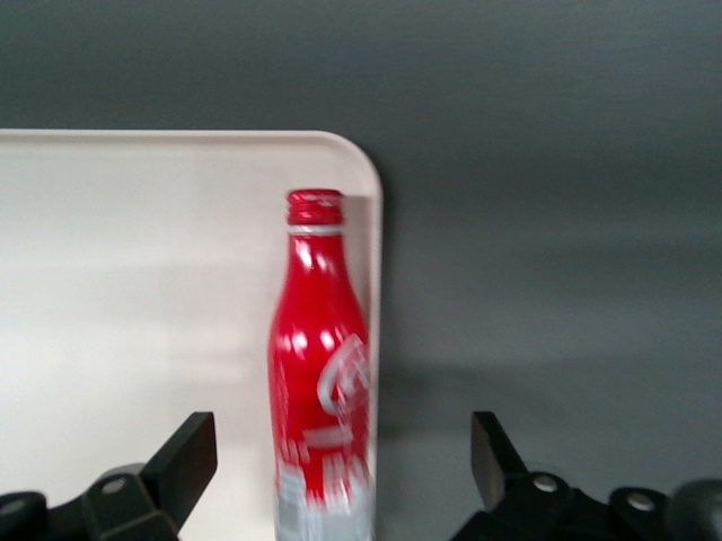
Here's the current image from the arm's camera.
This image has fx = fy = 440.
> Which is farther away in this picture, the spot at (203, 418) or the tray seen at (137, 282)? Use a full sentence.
Between the spot at (203, 418) and the tray seen at (137, 282), the more distant from the lens is the tray seen at (137, 282).
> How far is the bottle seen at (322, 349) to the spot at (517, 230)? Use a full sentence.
The bottle seen at (322, 349) and the spot at (517, 230) sit about 0.132 meters from each other.
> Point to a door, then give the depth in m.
I don't see any door in this image.
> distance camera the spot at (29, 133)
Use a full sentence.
From where the picture was taken, the spot at (29, 133) is about 0.257 meters away.
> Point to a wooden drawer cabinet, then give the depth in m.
This photo doesn't show any wooden drawer cabinet.
